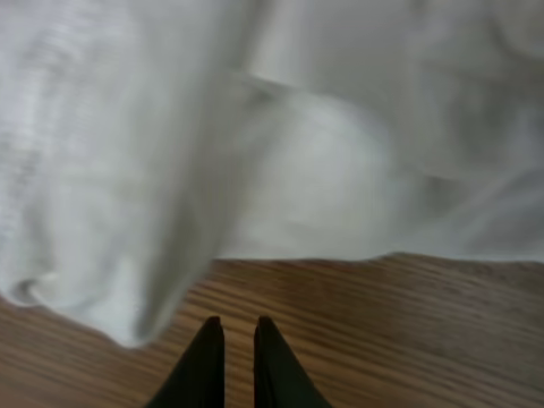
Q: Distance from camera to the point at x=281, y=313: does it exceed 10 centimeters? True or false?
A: true
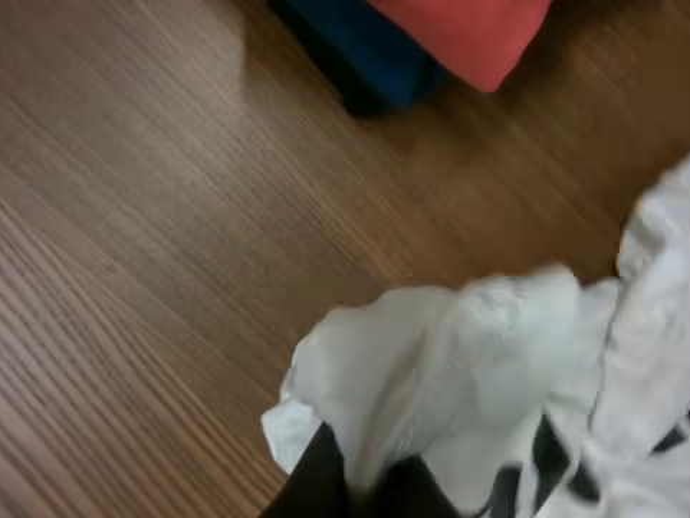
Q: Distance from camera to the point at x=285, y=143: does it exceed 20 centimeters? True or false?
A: true
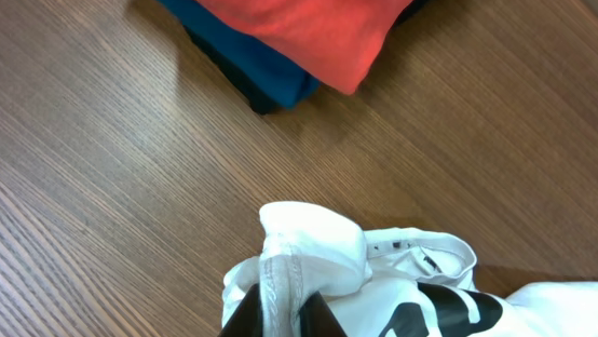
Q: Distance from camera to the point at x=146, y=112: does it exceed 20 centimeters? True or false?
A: true
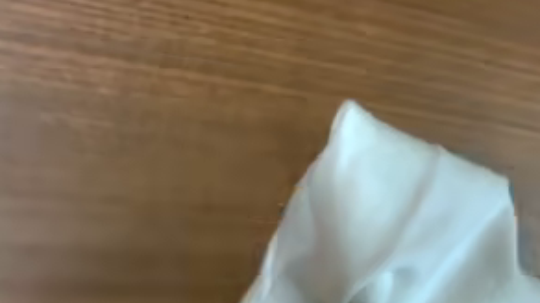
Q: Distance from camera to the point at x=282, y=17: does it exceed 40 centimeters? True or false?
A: false
